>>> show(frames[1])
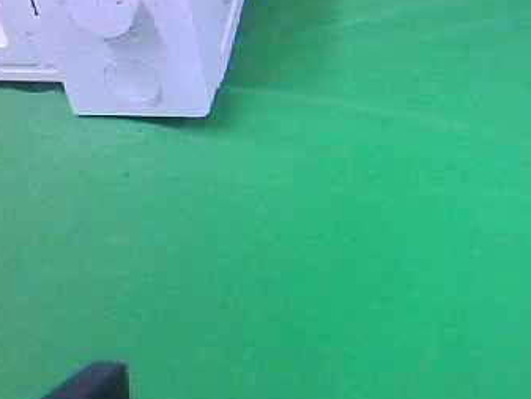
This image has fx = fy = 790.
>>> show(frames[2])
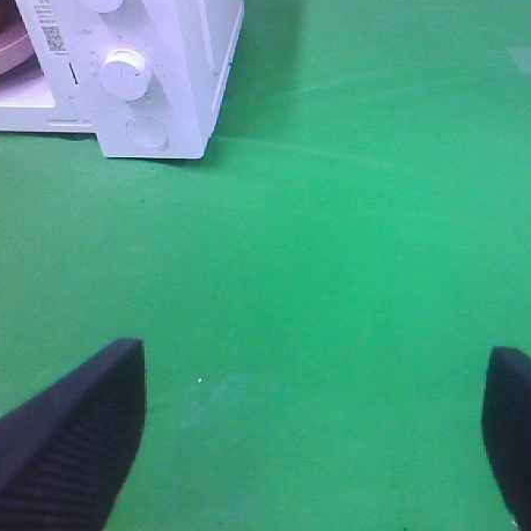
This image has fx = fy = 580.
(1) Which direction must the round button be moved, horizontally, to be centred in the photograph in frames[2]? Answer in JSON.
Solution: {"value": "right"}
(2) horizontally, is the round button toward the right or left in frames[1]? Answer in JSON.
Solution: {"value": "left"}
